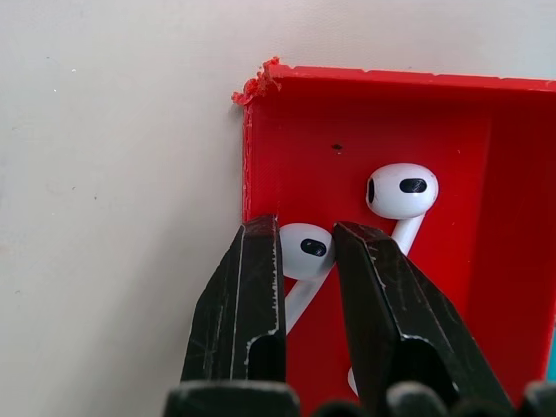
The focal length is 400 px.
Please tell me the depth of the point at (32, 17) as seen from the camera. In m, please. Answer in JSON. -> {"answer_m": 0.093}
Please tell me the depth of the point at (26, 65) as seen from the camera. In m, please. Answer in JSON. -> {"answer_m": 0.095}
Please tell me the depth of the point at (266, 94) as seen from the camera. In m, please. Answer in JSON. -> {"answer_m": 0.097}
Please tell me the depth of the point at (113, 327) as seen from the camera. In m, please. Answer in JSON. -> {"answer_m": 0.111}
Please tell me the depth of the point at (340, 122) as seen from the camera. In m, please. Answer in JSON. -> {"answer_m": 0.105}
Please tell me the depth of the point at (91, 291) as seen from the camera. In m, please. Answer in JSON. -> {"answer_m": 0.108}
